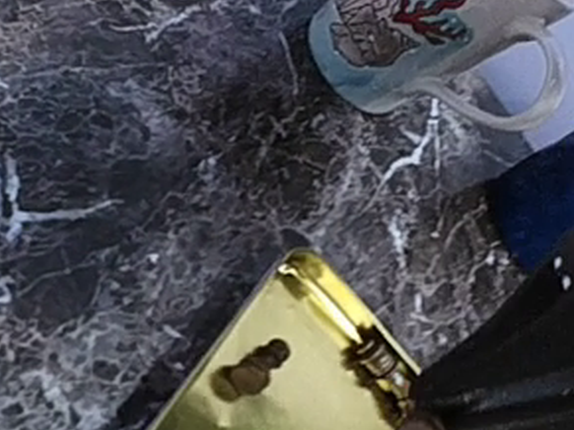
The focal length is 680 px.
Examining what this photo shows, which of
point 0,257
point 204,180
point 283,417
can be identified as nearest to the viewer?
point 0,257

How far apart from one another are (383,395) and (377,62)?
0.175m

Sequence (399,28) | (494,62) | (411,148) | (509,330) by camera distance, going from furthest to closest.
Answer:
(494,62) → (411,148) → (399,28) → (509,330)

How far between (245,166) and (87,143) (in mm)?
81

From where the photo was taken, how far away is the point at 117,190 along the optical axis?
0.878 ft

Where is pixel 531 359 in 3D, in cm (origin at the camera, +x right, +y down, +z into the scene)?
(7.1, 4.0, 18.3)

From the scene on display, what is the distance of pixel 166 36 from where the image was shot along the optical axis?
0.319 meters

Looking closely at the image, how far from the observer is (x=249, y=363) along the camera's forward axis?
264 millimetres

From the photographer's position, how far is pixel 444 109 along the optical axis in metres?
0.466

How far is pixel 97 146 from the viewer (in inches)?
10.61

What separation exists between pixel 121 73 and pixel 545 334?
20.7 cm

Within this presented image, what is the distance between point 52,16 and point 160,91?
6.0cm

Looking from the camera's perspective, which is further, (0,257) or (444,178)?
(444,178)

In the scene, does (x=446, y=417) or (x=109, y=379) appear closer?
(x=446, y=417)

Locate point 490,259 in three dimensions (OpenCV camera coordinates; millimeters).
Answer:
(134, 28, 432)

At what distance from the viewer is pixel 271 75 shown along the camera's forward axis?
1.173 feet

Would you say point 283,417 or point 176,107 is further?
point 176,107

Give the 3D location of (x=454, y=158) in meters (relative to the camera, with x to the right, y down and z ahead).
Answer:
(0.114, -0.038, 0.449)

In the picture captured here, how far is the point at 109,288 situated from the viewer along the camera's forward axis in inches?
9.81

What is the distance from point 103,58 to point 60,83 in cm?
2.9

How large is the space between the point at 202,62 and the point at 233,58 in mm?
22

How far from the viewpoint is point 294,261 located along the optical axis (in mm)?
307

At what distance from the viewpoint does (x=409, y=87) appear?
0.372m
